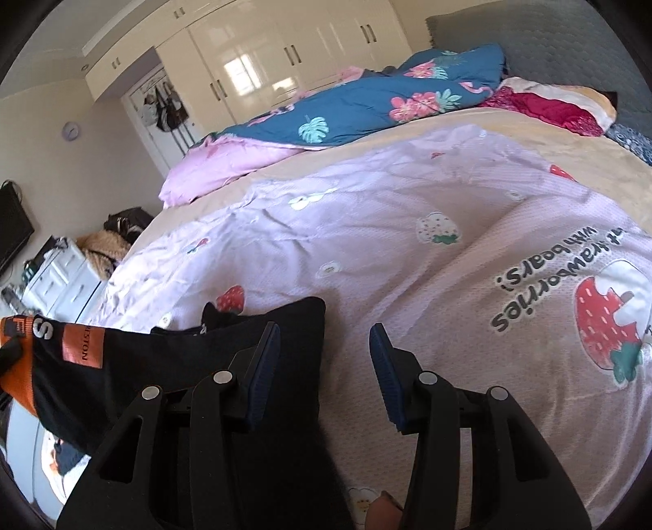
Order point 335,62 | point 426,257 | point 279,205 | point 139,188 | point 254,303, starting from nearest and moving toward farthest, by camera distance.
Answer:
point 426,257 → point 254,303 → point 279,205 → point 335,62 → point 139,188

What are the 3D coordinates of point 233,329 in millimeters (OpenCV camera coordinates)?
(-106, 72, 272)

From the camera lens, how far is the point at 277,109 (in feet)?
3.08

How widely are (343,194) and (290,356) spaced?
0.31 meters

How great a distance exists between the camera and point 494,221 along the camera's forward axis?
0.26 meters

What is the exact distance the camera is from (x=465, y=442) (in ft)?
0.40

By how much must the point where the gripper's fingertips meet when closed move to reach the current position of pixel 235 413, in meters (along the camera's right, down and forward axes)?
(-0.029, 0.009, -0.065)

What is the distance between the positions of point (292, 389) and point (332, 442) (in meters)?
0.06

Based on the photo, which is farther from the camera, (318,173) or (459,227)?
(318,173)

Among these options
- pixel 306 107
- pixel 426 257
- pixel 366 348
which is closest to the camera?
pixel 366 348

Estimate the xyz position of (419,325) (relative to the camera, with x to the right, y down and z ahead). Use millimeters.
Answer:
(87, 52, 213)

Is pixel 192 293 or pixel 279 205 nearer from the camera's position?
pixel 192 293

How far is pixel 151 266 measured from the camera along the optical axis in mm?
570

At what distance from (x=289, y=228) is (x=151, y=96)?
3509mm

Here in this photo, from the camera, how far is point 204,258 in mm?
480

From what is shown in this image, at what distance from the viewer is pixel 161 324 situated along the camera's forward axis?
0.37m

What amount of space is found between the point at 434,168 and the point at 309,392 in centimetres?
41.9

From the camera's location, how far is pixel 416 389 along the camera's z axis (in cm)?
7.4

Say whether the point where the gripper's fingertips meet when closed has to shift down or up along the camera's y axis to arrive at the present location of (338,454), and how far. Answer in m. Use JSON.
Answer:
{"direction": "down", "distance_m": 0.104}

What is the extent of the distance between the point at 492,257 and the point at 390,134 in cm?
64.9

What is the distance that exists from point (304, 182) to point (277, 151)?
0.51m

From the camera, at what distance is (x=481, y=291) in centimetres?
20.5

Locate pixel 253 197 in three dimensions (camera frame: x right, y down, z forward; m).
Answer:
(-0.187, -0.185, 0.620)

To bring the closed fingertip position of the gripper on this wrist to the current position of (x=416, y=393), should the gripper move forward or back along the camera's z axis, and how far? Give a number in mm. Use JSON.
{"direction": "back", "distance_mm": 56}

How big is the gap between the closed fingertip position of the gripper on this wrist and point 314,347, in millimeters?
102

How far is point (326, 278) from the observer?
1.014 feet

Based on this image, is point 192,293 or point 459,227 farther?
point 192,293
